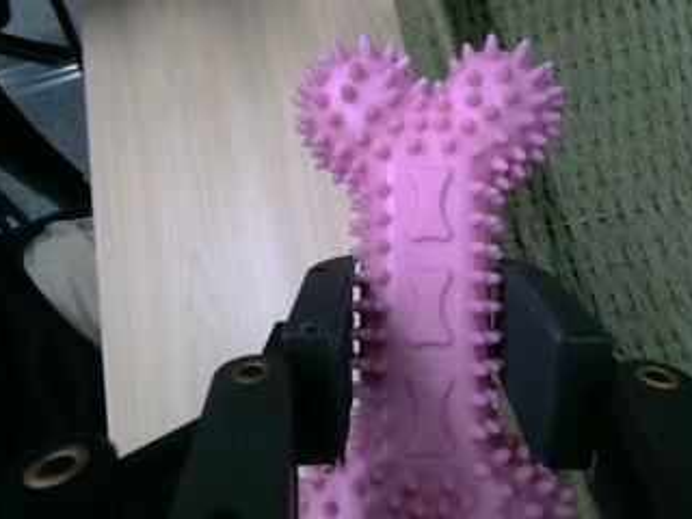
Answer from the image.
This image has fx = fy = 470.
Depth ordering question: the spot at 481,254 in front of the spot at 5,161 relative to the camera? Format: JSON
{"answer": true}
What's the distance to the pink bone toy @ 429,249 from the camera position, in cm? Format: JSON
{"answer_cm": 7.9}
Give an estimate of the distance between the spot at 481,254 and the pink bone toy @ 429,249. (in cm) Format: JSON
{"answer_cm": 0.9}
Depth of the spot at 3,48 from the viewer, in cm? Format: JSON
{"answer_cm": 124.1}
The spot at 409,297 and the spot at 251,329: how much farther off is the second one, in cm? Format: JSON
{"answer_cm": 20.8}
